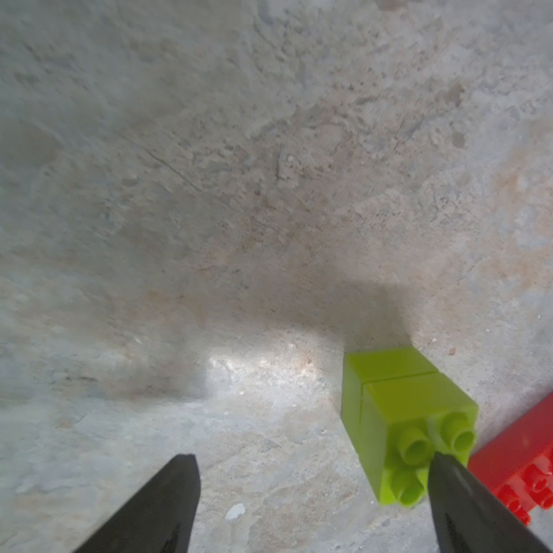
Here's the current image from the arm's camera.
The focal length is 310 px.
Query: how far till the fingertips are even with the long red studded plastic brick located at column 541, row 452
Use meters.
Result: 0.035 m
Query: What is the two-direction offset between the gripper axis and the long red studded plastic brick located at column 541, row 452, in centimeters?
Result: 10.6 cm to the right, then 4.1 cm down
